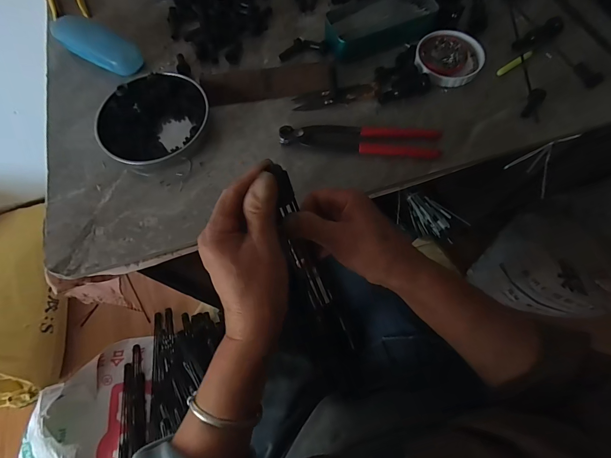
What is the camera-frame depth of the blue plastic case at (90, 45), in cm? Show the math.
Edge pixels: (52, 21), (142, 67)
Real size parallel to the image plane ≈ 14.9 cm
Size in pixels = √((142 − 52)² + (67 − 21)²) = 101 px
Focal length ≈ 320 px
Distance = focal length × real size ÷ size in pixels = 320 × 14.9 ÷ 101 = 47.2 cm
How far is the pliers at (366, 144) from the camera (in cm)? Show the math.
Edge pixels: (279, 139), (439, 149)
Real size parallel to the image plane ≈ 19.8 cm
Size in pixels = √((439 − 279)² + (149 − 139)²) = 160 px
Distance = focal length × real size ÷ size in pixels = 320 × 19.8 ÷ 160 = 39.6 cm
